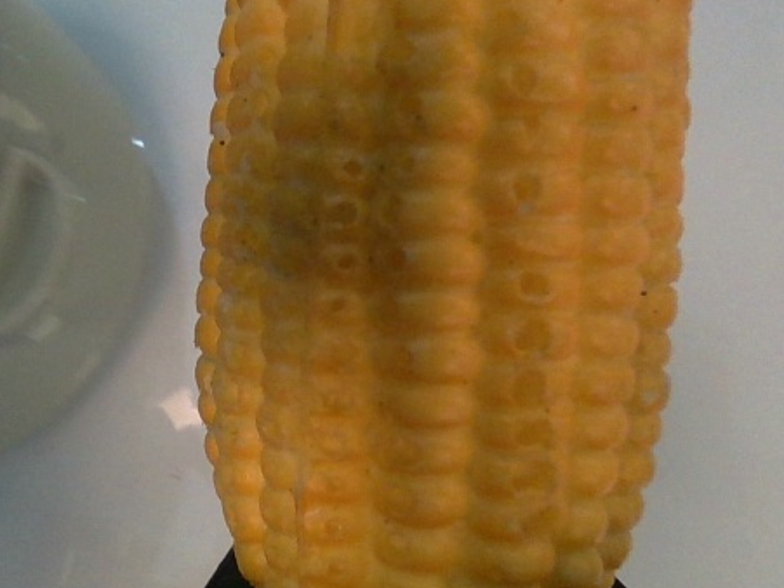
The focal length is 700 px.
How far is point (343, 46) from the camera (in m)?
0.063
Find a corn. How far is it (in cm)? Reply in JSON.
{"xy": [442, 225], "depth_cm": 6.1}
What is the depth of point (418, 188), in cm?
6.1
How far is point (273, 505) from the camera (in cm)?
6.7
